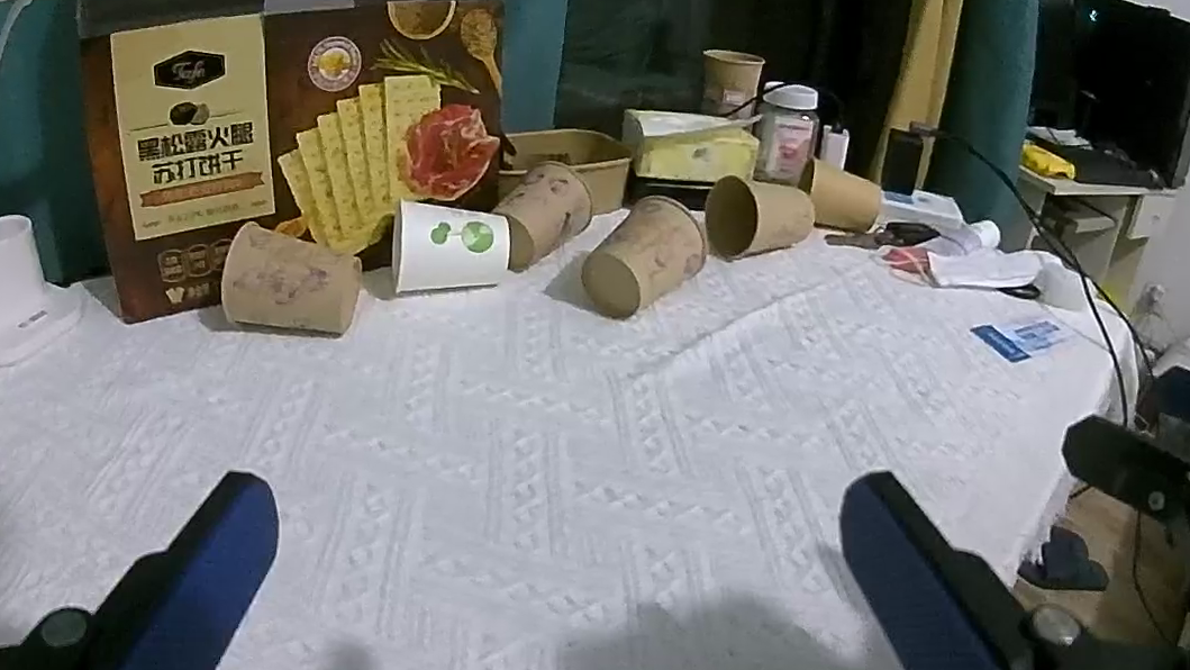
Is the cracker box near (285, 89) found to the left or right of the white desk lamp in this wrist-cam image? right
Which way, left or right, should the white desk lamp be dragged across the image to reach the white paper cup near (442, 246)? right
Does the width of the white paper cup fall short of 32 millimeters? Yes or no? no
